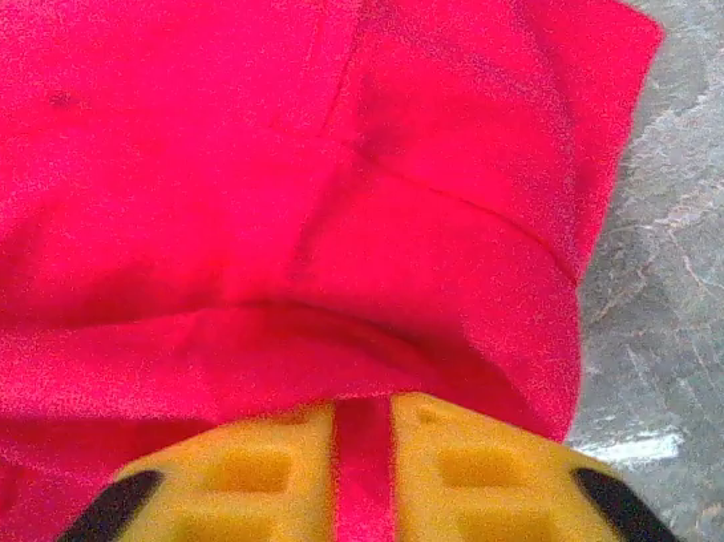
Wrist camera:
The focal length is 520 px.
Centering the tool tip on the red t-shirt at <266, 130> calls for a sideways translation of 0.025 meters to the left.
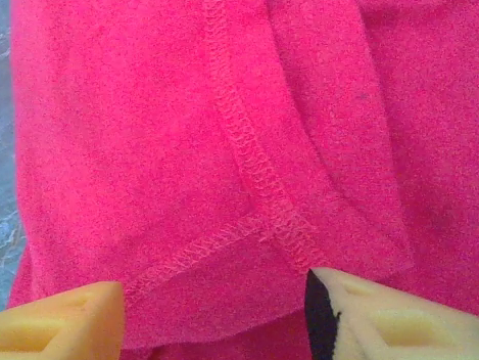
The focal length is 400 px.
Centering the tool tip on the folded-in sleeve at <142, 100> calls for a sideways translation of 0.025 meters to the left.
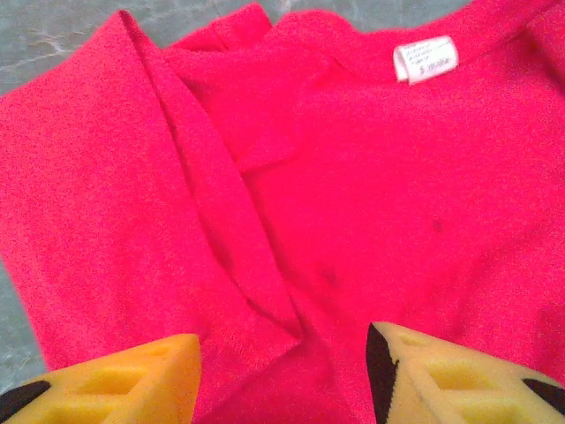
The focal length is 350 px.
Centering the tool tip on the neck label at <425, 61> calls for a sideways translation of 0.071 meters to the right.
